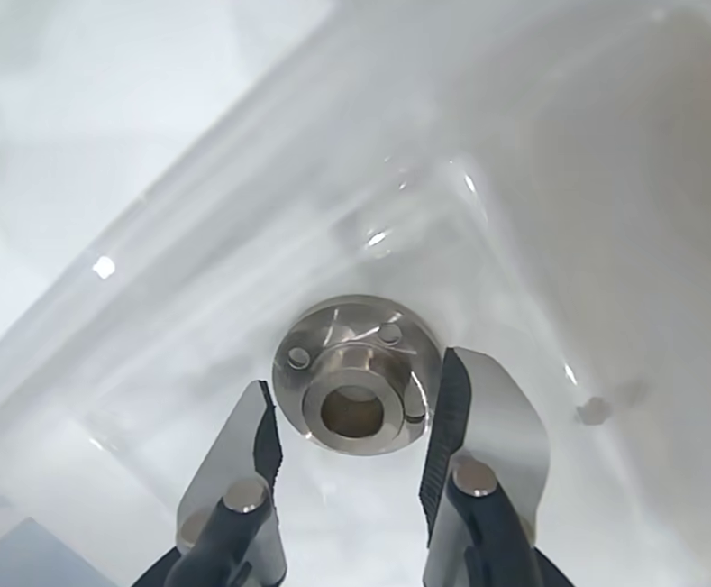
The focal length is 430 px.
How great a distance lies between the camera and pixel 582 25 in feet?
0.379

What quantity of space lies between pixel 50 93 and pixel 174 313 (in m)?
0.075

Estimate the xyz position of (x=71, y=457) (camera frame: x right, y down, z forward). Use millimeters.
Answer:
(-125, 72, 184)

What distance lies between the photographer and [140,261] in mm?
152

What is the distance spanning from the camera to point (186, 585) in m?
0.064

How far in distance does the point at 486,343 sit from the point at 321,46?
10.3 cm

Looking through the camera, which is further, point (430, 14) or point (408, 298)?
point (408, 298)

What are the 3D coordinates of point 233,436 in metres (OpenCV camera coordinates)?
(-0.029, 0.034, 0.101)

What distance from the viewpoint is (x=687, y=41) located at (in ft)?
0.362

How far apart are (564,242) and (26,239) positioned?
178mm

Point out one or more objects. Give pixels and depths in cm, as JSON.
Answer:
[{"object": "metal flange", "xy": [355, 386], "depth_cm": 13.0}]

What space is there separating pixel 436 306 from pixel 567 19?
0.283 ft

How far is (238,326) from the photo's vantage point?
0.157 meters

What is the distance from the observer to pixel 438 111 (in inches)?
4.97

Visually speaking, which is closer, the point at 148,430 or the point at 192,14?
the point at 192,14

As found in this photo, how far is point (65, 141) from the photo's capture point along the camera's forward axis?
14.1cm

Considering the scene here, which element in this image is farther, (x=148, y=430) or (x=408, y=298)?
(x=148, y=430)

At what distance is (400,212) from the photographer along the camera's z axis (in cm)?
13.8
